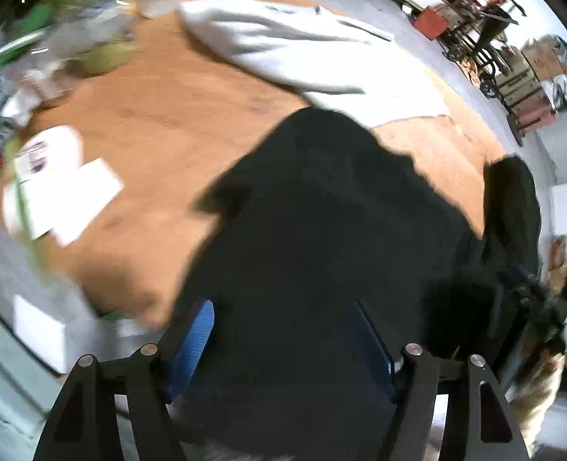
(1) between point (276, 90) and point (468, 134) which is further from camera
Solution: Point (468, 134)
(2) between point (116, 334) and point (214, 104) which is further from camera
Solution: Point (214, 104)
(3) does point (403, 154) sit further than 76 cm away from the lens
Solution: No
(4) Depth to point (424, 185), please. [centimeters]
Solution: 30.3 cm
